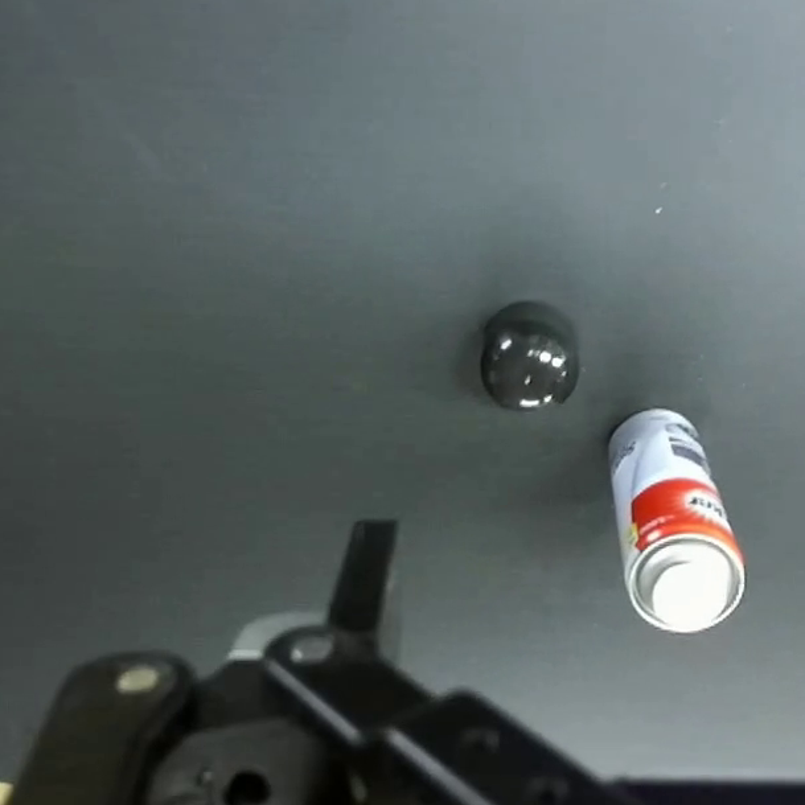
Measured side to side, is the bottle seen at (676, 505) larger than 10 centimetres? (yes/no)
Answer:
no
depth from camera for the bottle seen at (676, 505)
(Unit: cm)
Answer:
I'd say 44.6 centimetres.
